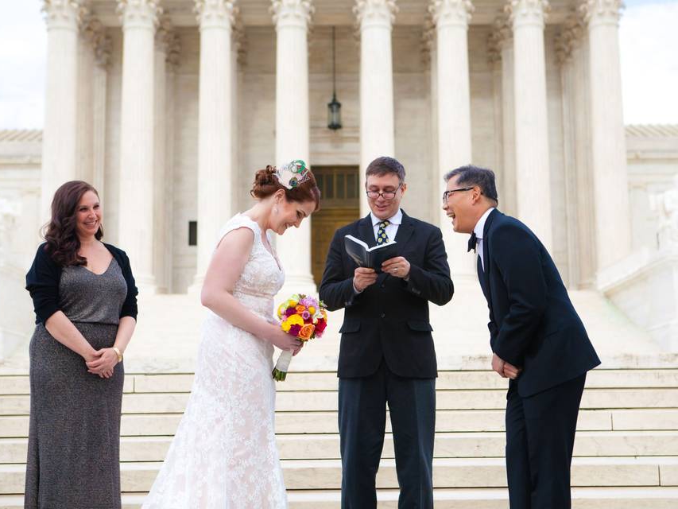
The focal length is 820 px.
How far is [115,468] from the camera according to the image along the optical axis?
645cm

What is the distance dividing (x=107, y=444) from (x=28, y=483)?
62 cm

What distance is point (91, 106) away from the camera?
31709 millimetres

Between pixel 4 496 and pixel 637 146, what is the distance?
104 ft

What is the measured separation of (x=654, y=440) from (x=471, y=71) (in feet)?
83.7

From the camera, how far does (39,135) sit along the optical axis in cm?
3796

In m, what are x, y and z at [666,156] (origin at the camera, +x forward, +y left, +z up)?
(34.70, -13.94, 4.18)

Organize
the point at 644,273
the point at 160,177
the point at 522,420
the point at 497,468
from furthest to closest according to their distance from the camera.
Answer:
the point at 160,177 → the point at 644,273 → the point at 497,468 → the point at 522,420

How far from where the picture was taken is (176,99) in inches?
1315

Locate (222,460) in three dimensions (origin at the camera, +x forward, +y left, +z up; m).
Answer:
(5.92, 0.84, -1.48)

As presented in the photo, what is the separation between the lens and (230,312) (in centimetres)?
597

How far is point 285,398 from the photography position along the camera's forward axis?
37.4ft

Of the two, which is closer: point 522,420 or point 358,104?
point 522,420

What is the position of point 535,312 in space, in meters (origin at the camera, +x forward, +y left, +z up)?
(5.82, -1.40, -0.41)

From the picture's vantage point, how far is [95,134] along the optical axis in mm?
31864

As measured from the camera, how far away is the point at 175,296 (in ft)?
83.8

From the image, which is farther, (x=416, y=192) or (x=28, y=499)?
(x=416, y=192)

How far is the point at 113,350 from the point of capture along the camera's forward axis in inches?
255

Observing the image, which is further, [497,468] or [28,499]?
[497,468]

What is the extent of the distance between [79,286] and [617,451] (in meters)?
6.77

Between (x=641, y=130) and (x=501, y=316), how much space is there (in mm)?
34945

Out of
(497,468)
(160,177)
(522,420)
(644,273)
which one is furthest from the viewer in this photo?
(160,177)

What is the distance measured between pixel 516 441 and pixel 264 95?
1149 inches
